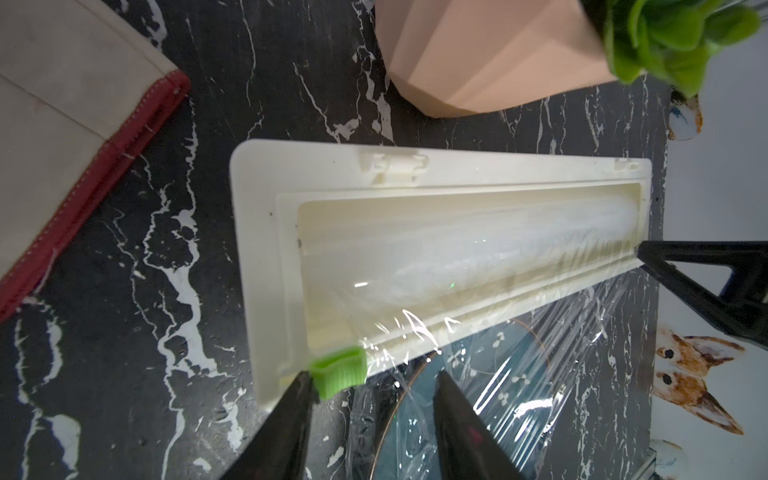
State whether the green slider appears left or right of the gripper. -> left
Can you tell how far the green slider is from the camera? I need it in millimetres. Number only. -> 98
